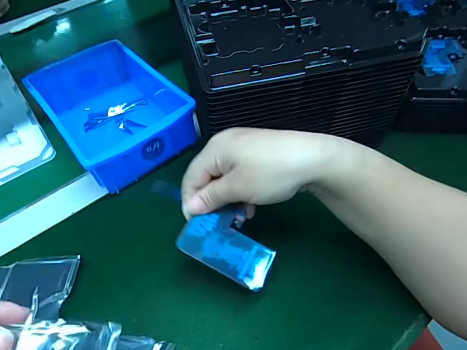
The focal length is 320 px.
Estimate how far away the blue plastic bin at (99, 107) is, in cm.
38.7
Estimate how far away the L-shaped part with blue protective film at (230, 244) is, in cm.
25.8
